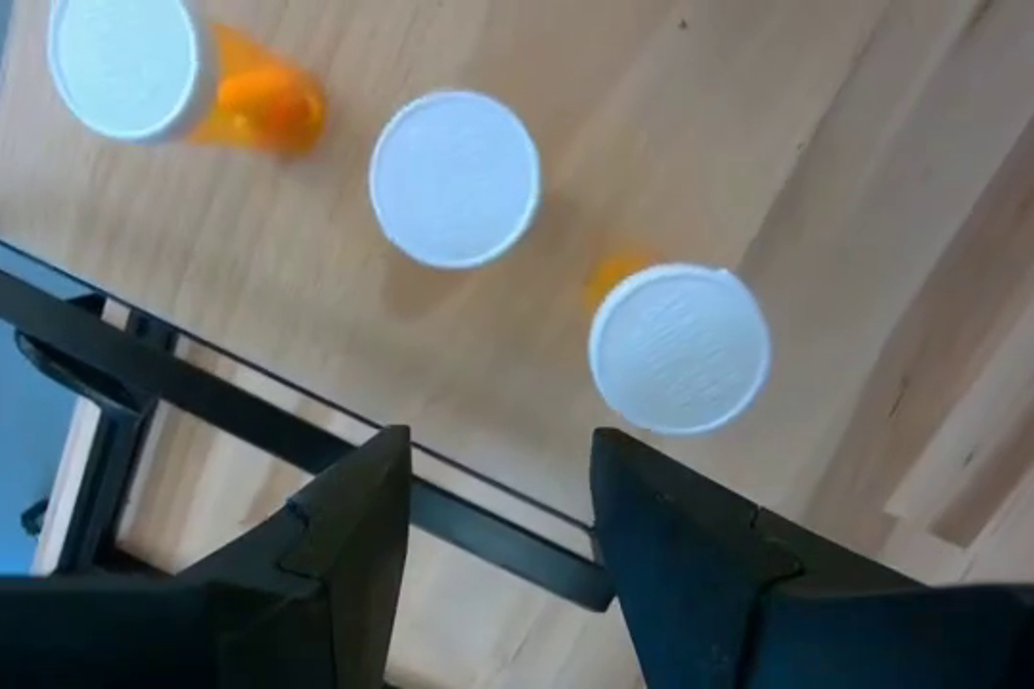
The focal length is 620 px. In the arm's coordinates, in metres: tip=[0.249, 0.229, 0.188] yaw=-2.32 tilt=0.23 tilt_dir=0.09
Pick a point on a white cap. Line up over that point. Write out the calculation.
White cap: at (454, 161)
Where the gripper would land: (532, 383)
Offset right in the picture ≈ -0.008 m
Offset up in the picture ≈ 0.050 m
Picture right, in the arm's axes = (cos(yaw), sin(yaw)) = (cos(-2.32), sin(-2.32)) = (-0.681, -0.732)
Picture up, in the arm's axes = (-sin(yaw), cos(yaw)) = (0.732, -0.681)
Move = offset right × picture right + offset up × picture up = -0.008 × (-0.681, -0.732) + 0.050 × (0.732, -0.681) = (0.042, -0.028) m
Goal = tip + move = (0.249, 0.229) + (0.042, -0.028) = (0.291, 0.201) m
Distance to move = √(0.042² + (-0.028)²) = 0.050 m
Lined up before the move (within 0.02 m)? 0.050 ≥ 0.02, so no
